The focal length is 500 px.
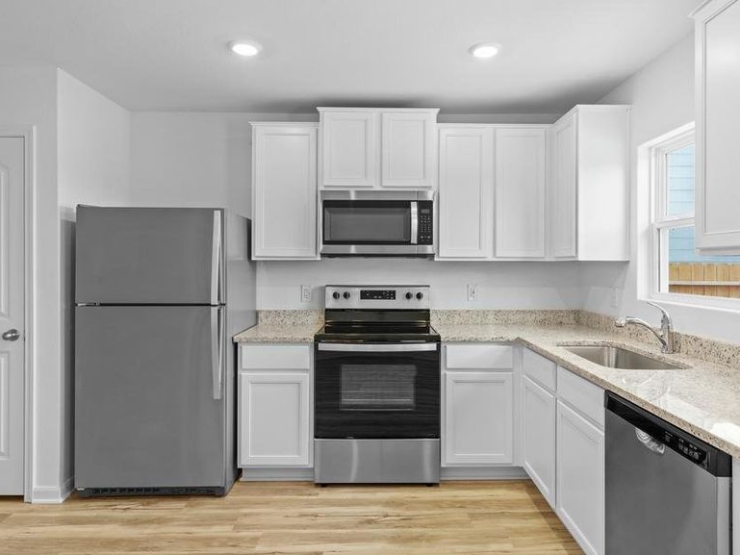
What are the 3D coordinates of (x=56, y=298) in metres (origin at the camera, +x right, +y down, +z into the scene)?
(-1.75, 0.12, 2.82)

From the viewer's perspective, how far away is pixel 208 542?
7.93ft

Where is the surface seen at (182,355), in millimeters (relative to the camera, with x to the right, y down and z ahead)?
(-1044, 434, 2803)

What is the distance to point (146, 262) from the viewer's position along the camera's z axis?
110 inches

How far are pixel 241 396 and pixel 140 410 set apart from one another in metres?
0.54

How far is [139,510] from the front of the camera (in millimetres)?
2731

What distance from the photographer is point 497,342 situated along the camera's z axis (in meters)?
2.99

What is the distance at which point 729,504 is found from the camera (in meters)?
1.23

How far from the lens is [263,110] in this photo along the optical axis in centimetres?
357

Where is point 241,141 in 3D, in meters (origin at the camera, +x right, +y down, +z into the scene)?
(-0.94, -0.99, 3.65)

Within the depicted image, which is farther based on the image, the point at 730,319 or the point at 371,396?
the point at 371,396

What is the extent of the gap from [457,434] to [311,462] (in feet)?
2.93

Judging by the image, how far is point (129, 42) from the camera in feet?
8.25

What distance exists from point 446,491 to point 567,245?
5.45ft

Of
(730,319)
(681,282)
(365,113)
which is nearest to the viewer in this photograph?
(730,319)

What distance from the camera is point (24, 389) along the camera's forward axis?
2818 millimetres

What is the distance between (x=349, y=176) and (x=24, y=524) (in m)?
2.60

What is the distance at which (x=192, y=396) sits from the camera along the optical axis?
2.82 m

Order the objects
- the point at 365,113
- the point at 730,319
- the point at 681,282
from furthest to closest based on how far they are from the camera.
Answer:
the point at 365,113 → the point at 681,282 → the point at 730,319

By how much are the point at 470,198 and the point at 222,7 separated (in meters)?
1.88

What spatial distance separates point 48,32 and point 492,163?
8.42 ft

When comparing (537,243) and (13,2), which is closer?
(13,2)

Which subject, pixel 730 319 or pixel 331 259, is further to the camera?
pixel 331 259
